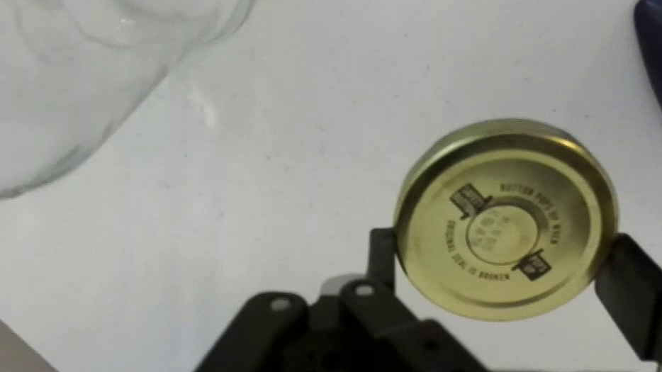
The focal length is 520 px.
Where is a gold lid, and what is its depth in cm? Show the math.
Location: (508, 225)
Endpoints: (397, 237), (617, 201)
Size in the image = sqrt((617 - 397)**2 + (237 - 201)**2) = 223 px
Actual size ~ 6.5 cm
Distance from the camera = focal length * actual size / size in the image = 520 * 6.5 / 223 = 15.2 cm
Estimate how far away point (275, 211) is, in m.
0.294
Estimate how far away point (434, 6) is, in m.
0.219
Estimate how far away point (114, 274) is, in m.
0.341
